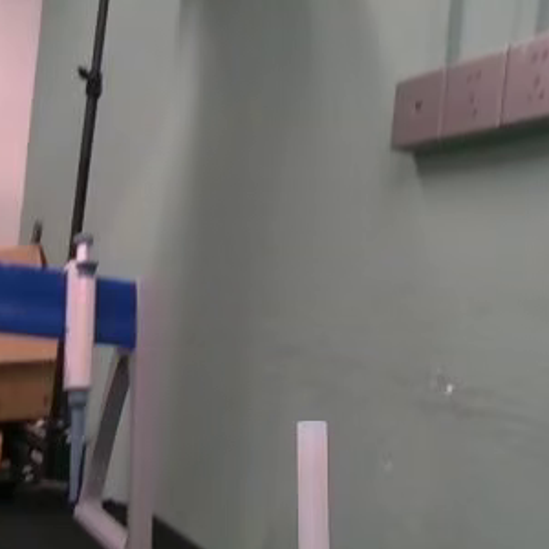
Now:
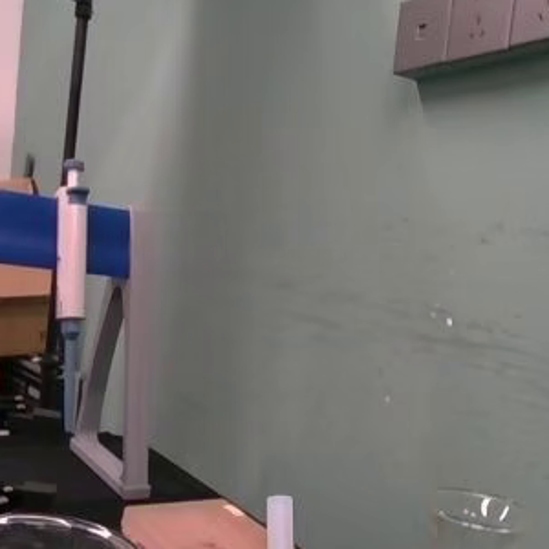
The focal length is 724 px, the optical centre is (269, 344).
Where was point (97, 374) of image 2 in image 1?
[102, 441]
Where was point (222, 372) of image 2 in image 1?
[225, 437]
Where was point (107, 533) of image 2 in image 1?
out of view
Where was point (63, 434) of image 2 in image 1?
[67, 503]
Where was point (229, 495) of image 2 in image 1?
out of view
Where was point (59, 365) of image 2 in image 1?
[64, 431]
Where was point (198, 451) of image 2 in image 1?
[201, 517]
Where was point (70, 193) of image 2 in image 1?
[79, 266]
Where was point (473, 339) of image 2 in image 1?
[473, 406]
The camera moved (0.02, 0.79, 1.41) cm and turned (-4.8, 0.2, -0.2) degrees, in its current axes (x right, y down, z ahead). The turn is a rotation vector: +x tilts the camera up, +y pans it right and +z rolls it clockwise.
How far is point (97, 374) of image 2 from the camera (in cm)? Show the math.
Same point in image 1: (102, 441)
Lens distortion: small
With the camera's turn undone = (102, 441) rotated by (4.8, -0.2, 0.2) degrees = (100, 379)
Disparity in y = 379 - 374 = 5 px, too small to triangulate
Depth ≈ 77.9 cm
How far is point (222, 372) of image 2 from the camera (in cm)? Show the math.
Same point in image 1: (225, 437)
Lens distortion: small
With the camera's turn undone = (225, 437) rotated by (4.8, -0.2, 0.2) degrees = (223, 376)
Disparity in y = 376 - 372 = 4 px, too small to triangulate
Depth ≈ 129.3 cm
